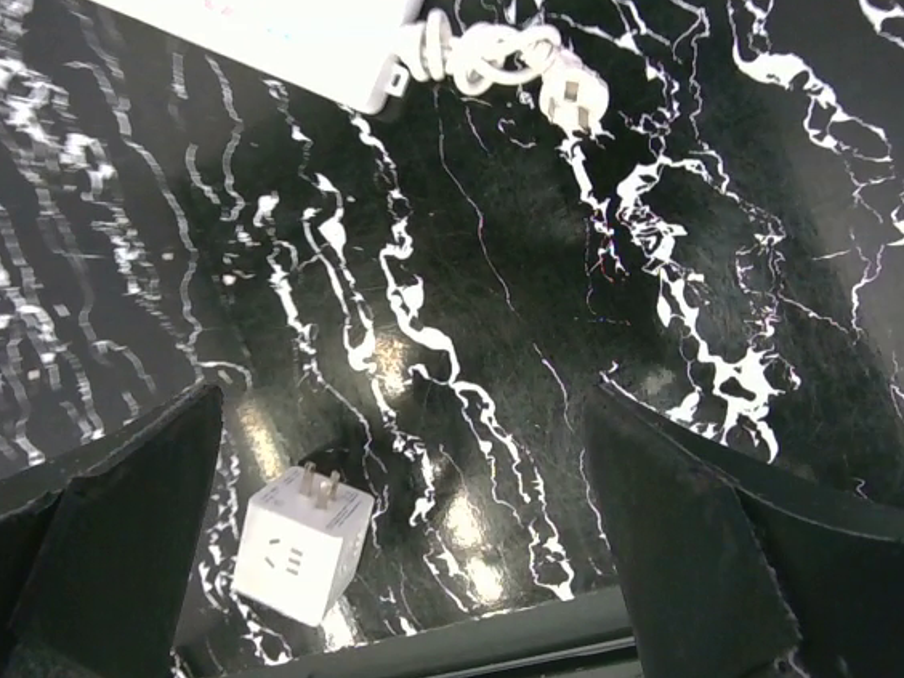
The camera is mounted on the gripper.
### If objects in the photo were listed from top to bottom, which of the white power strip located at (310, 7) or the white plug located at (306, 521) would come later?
The white plug.

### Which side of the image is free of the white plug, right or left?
Right.

